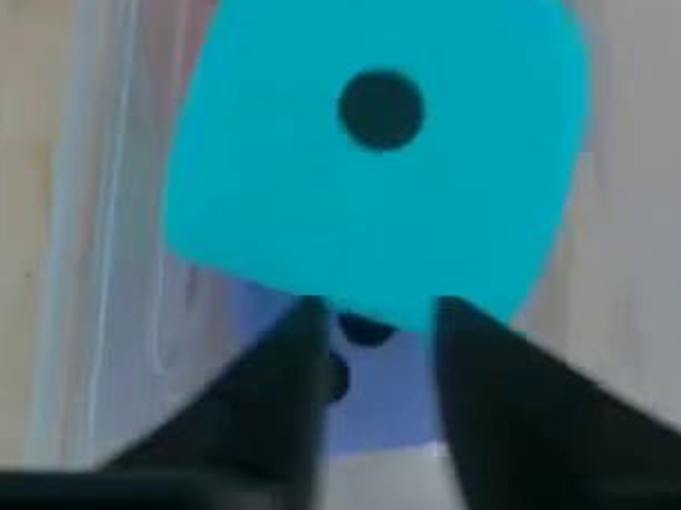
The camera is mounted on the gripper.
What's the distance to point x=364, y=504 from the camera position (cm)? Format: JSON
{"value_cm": 29.9}
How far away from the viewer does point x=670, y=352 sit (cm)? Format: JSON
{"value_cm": 31.0}
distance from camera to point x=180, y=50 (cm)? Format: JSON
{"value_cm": 30.4}
